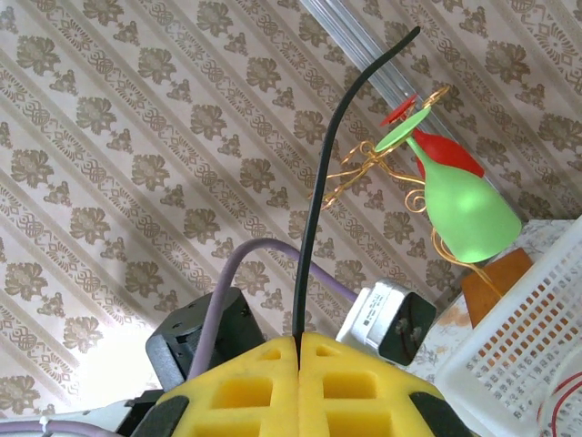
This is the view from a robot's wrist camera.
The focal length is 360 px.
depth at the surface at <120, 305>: 637 mm.
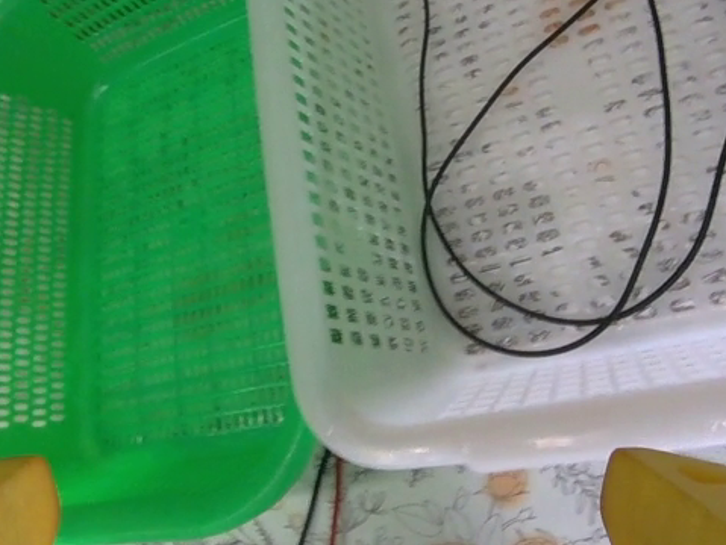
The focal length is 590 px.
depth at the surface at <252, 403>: 351 mm.
